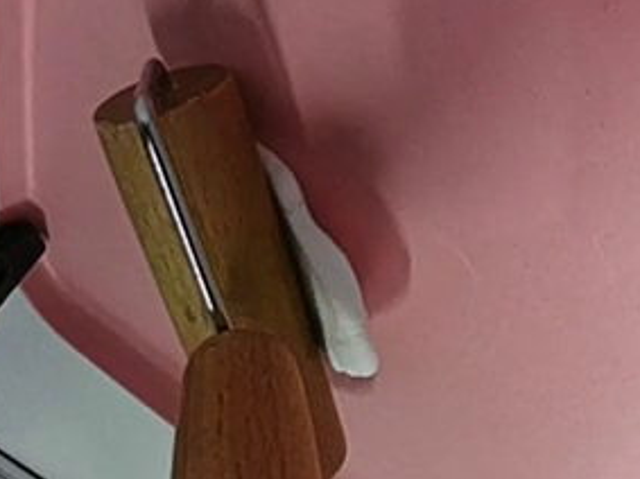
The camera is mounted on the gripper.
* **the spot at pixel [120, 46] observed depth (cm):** 17.4
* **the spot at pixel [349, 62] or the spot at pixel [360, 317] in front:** spot at pixel [349, 62]
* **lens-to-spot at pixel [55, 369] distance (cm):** 33.7
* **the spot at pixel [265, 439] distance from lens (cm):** 11.6
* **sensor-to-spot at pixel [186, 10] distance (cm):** 15.5
